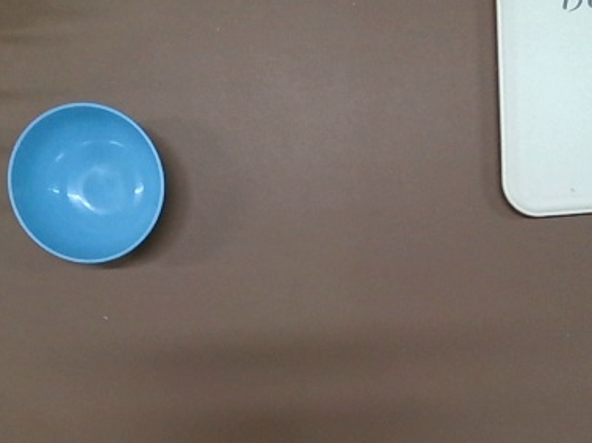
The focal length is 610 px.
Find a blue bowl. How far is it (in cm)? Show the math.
Position in the image: (86, 183)
Opposite edges: (86, 103), (86, 264)
Size in pixels = 264 - 103 = 161 px
Actual size ≈ 13.8 cm
Depth = focal length · actual size / size in pixels = 610 · 13.8 / 161 = 52.3 cm
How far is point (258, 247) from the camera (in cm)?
56.7
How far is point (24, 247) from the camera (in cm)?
57.3
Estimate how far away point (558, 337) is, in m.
0.572
